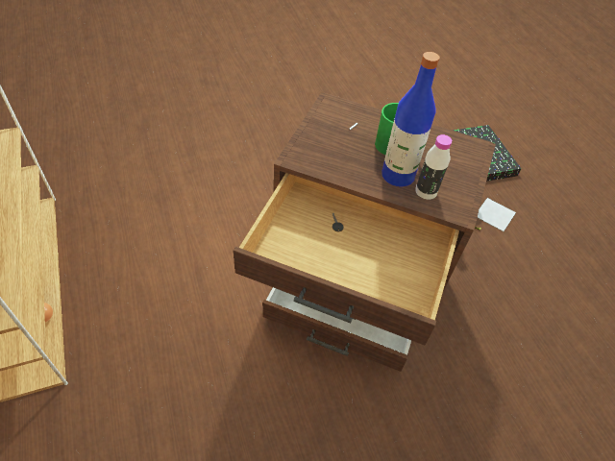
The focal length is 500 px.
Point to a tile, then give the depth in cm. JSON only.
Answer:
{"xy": [495, 214], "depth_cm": 178.3}

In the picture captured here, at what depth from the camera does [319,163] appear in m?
1.156

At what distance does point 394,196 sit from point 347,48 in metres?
1.529

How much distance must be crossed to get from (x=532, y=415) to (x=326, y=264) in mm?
737

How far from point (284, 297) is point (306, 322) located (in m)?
0.147

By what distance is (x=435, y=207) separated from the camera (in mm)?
1091

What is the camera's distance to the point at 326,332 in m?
1.380

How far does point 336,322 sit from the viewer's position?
4.789ft

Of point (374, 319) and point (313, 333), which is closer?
point (374, 319)

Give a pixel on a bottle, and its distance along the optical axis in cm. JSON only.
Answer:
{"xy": [433, 168], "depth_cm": 103.7}

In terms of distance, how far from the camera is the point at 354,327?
1.451m

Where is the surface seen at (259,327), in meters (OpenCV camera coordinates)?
(-0.137, 0.281, 1.453)

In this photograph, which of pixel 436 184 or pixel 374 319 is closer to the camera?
pixel 374 319

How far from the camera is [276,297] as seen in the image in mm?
1493

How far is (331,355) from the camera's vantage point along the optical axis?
1.412 metres

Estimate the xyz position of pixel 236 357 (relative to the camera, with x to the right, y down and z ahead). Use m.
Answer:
(-0.195, 0.351, 1.392)

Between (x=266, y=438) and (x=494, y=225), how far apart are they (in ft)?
3.432

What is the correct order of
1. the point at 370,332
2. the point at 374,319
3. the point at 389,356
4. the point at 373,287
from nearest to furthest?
the point at 374,319 < the point at 373,287 < the point at 389,356 < the point at 370,332

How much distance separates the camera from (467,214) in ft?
3.557
